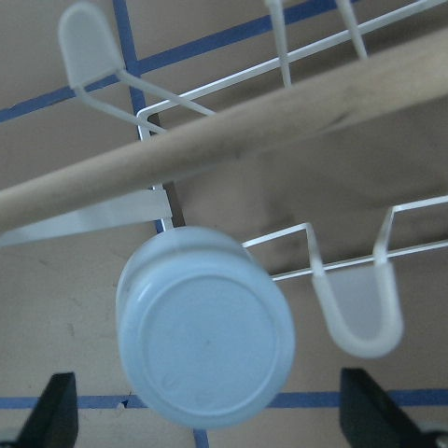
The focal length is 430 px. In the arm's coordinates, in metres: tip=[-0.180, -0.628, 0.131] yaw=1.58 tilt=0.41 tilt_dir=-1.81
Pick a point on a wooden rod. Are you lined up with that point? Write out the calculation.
Wooden rod: at (417, 72)
Going straight down, the gripper lands at: (206, 383)
Error right in the image ≈ 0.066 m
Error up in the image ≈ 0.091 m
Image right, in the arm's axes = (cos(yaw), sin(yaw)) = (cos(1.58), sin(1.58)) = (-0.009, 1.000)
Image up, in the arm's axes = (-sin(yaw), cos(yaw)) = (-1.000, -0.009)
Move = error right * image right + error up * image up = 0.066 * (-0.009, 1.000) + 0.091 * (-1.000, -0.009) = (-0.092, 0.065) m
Goal = tip + move = (-0.180, -0.628) + (-0.092, 0.065) = (-0.272, -0.563) m
Distance to move = sqrt((-0.092)^2 + 0.065^2) = 0.113 m
Lined up (within 0.02 m)? 0.113 >= 0.02, so no
